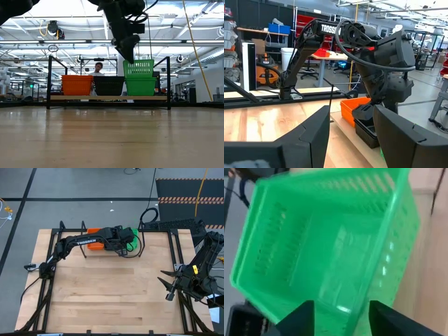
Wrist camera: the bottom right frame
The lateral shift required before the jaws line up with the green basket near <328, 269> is 0.5 centimeters to the left.
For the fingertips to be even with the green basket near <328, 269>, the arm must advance 11.6 centimeters.
